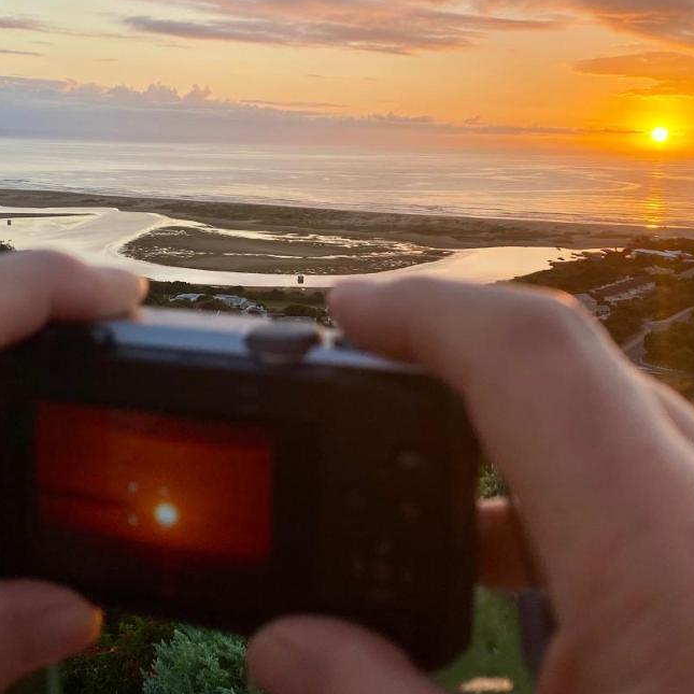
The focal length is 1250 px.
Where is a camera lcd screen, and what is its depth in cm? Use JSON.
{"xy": [157, 480], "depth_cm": 26.3}
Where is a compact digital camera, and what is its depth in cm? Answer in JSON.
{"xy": [235, 476], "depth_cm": 25.6}
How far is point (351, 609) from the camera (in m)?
0.252
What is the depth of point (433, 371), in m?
0.240
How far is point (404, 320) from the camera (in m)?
0.243
